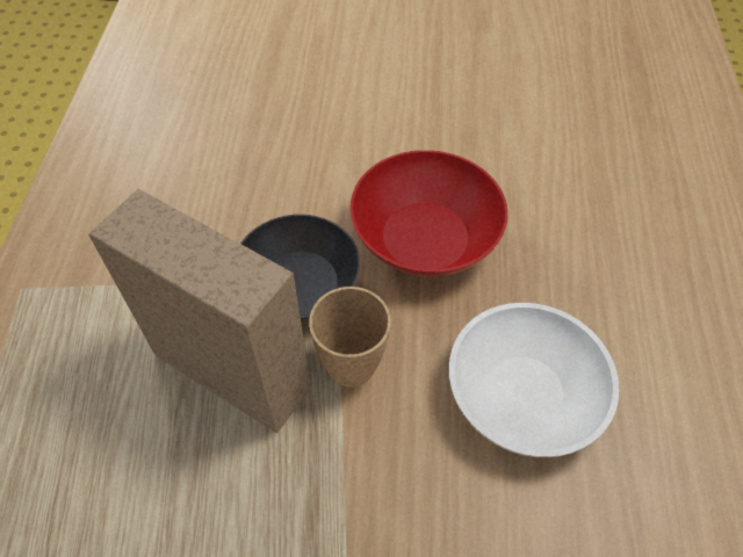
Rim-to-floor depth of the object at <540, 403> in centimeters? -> 3
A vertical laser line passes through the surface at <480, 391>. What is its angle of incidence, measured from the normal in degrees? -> 31
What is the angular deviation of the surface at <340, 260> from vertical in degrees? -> 37
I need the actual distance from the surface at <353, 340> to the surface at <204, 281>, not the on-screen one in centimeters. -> 18
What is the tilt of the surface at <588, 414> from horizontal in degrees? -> 41
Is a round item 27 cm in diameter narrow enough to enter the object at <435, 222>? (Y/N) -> N
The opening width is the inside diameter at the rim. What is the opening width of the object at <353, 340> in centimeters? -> 5
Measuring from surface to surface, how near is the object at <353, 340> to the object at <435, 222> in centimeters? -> 5
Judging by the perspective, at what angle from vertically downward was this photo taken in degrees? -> 34
